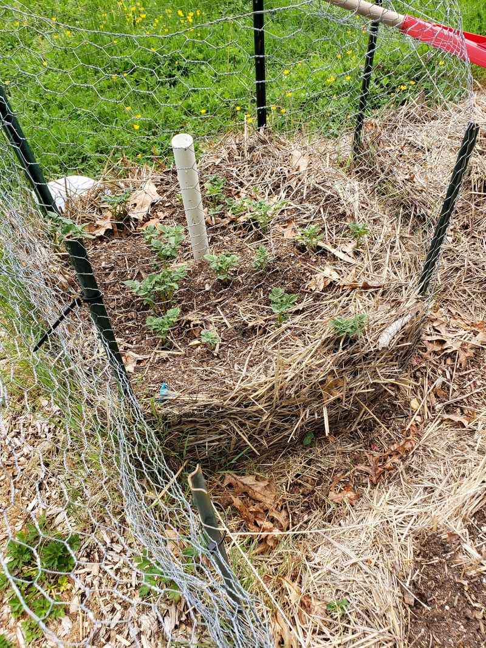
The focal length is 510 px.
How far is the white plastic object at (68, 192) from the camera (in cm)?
287.7
